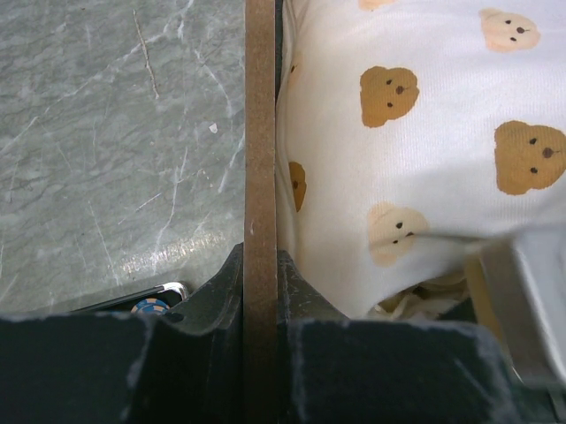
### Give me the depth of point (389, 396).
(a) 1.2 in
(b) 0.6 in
a

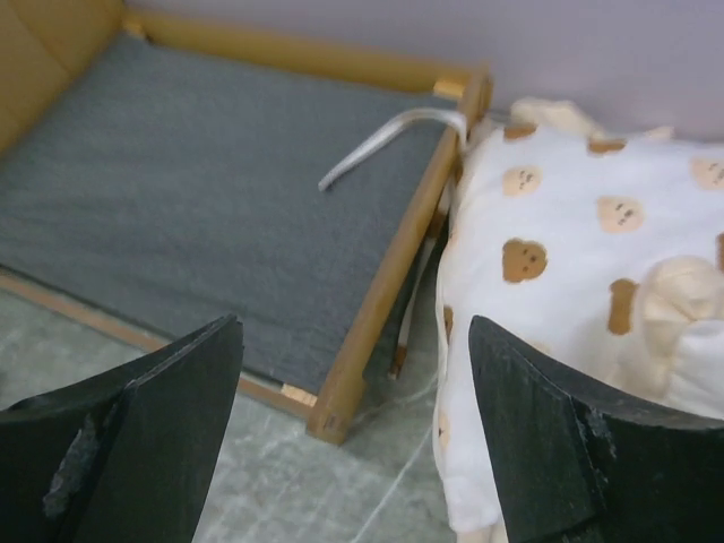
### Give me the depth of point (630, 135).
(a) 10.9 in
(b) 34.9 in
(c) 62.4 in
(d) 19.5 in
d

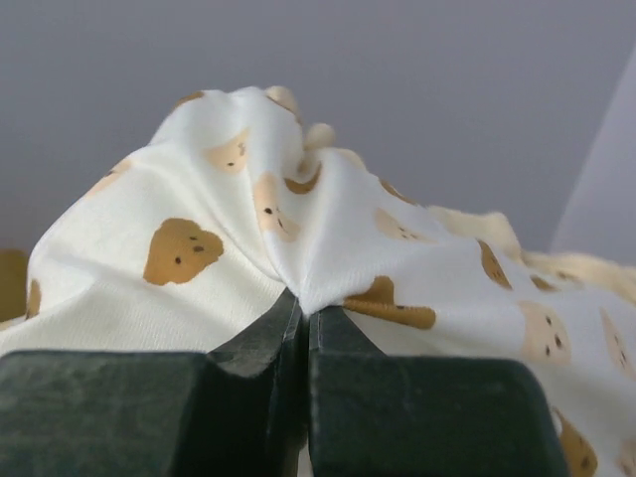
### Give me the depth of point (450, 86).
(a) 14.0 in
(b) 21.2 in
b

